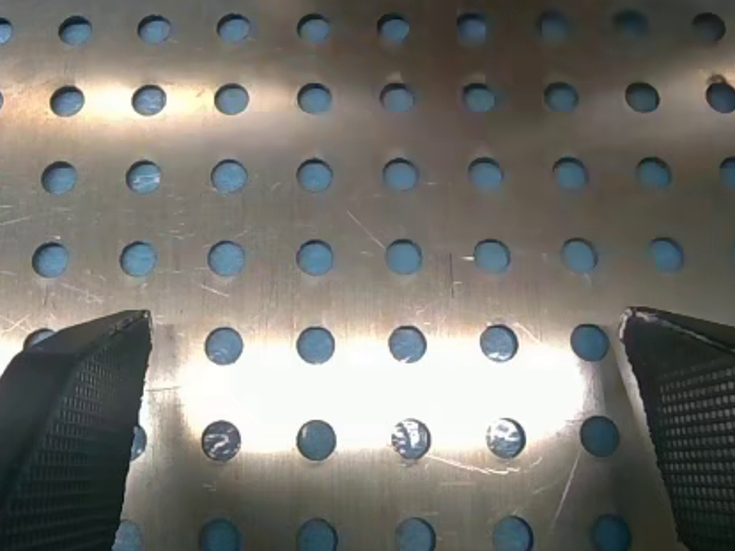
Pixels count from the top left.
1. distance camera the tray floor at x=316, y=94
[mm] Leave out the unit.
135
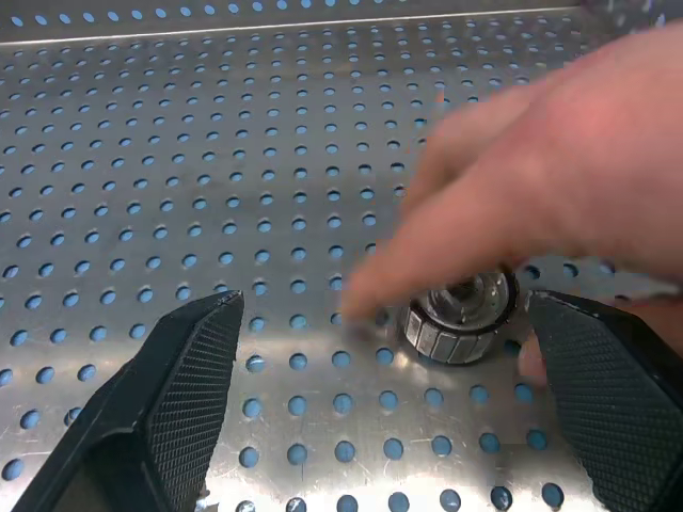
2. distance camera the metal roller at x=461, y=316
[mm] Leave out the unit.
148
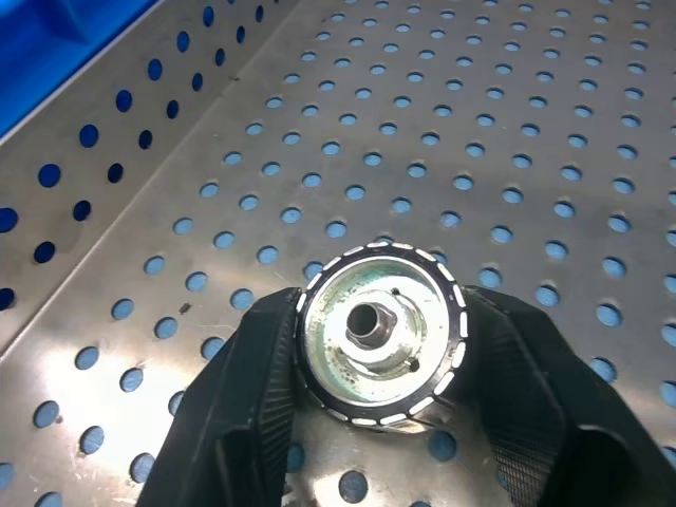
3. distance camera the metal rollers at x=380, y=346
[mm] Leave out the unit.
88
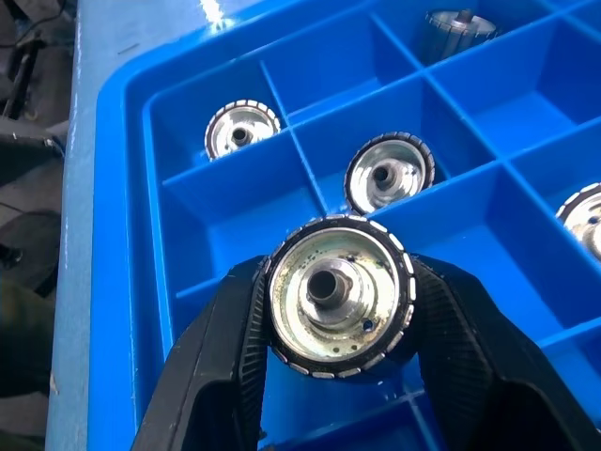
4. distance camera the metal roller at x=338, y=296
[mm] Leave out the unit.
81
